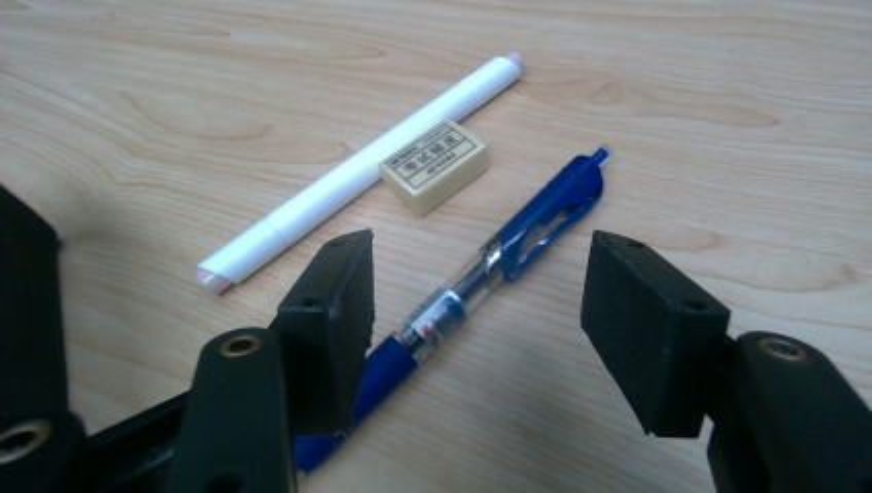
If the aim is to nudge the slim white pen at (x=243, y=255) so it ends up further from the blue pen at (x=568, y=198), should the gripper contact the slim white pen at (x=243, y=255) on its left or right side from the camera's perspective? right
If the two vertical halves of the frame changed places, would the slim white pen at (x=243, y=255) be found to the right of the centre line? yes
Would cropping away the right half of the photo leave the blue pen at (x=568, y=198) in it? no
